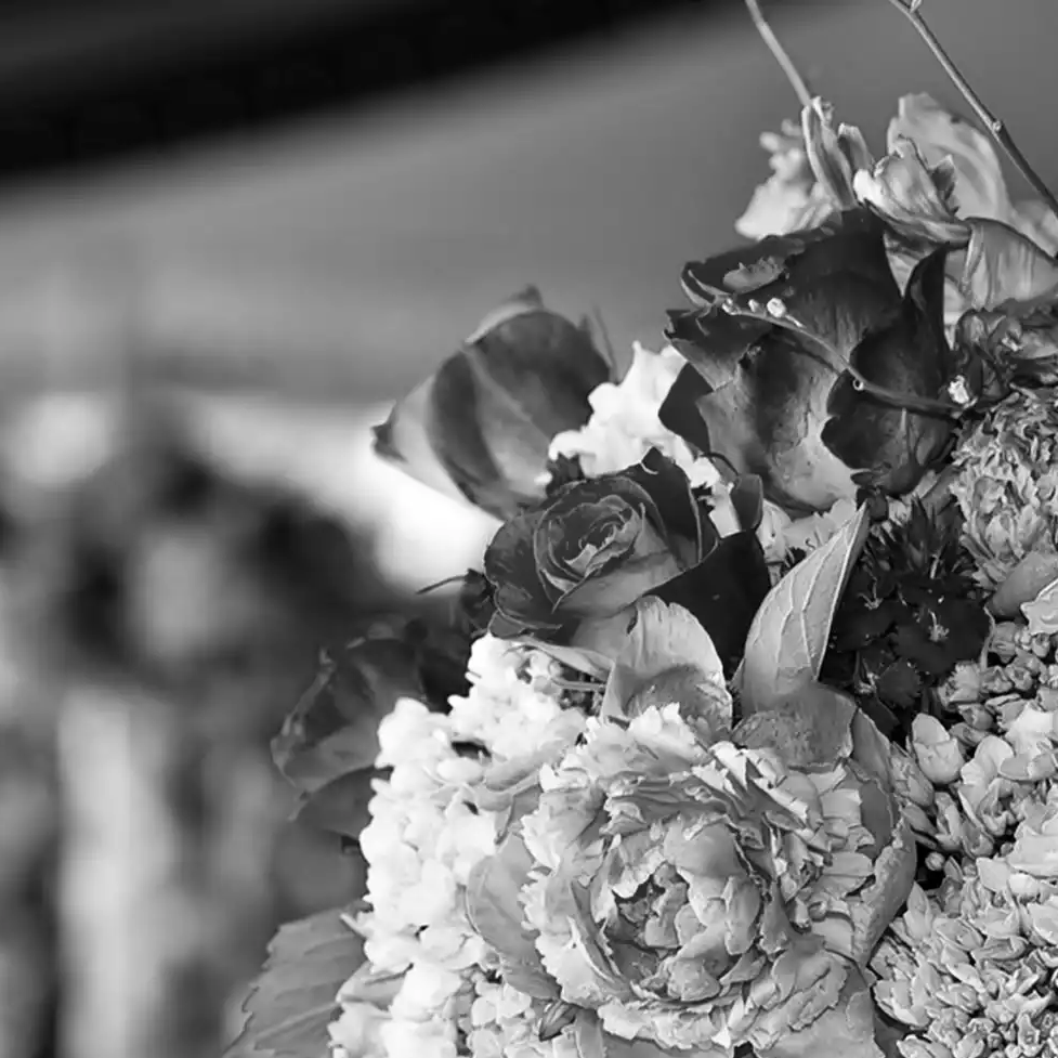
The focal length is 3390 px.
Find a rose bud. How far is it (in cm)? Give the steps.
Location: (625, 560)
Endpoints: (483, 571), (761, 551)
Size in pixels = sqrt((761 - 483)^2 + (571 - 551)^2) = 279 px
True size ≈ 6.2 cm
Depth = focal length * true size / size in pixels = 3390 * 6.2 / 279 = 75.3 cm
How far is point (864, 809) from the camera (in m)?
0.721
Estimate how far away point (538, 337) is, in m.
0.864
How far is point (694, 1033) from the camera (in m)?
0.717
